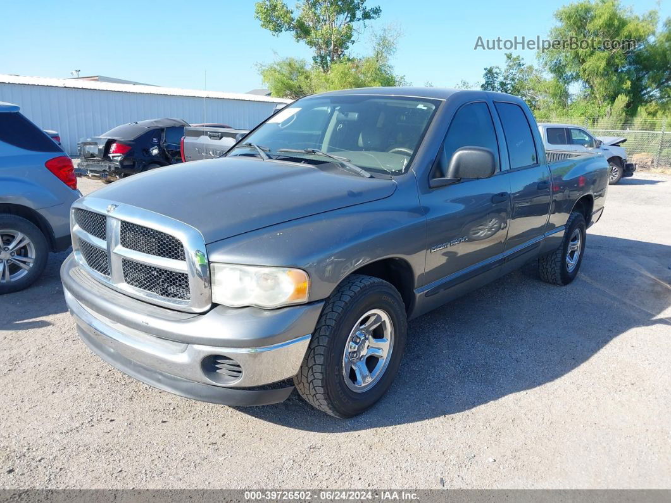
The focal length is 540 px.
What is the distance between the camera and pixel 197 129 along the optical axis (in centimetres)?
756

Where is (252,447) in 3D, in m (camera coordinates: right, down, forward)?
(-0.45, 1.06, 2.89)

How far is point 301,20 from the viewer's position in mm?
38594

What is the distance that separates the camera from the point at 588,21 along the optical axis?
102ft

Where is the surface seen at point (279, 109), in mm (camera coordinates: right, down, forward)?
(-518, -1317, 4949)

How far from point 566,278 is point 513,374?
2.46 meters

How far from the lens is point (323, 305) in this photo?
2.79 m

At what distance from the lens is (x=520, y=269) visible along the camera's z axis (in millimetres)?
6453

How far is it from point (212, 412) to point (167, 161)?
29.8 feet

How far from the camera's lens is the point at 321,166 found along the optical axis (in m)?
3.57

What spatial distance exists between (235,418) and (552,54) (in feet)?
114

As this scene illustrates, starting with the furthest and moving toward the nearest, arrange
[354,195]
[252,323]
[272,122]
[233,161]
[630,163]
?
[630,163], [272,122], [233,161], [354,195], [252,323]

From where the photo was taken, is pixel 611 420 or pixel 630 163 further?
pixel 630 163

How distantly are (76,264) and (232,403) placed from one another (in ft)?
5.02

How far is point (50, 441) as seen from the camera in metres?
2.87

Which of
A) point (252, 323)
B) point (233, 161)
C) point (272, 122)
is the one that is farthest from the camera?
point (272, 122)

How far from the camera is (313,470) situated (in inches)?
107

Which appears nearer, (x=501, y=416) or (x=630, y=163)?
(x=501, y=416)

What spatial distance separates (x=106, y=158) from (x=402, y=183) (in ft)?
29.3

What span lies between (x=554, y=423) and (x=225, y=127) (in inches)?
490

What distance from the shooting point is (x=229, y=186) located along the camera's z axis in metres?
3.15

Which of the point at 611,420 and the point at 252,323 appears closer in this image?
the point at 252,323

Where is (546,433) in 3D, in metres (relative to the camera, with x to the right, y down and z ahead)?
(1.23, 1.06, 3.13)
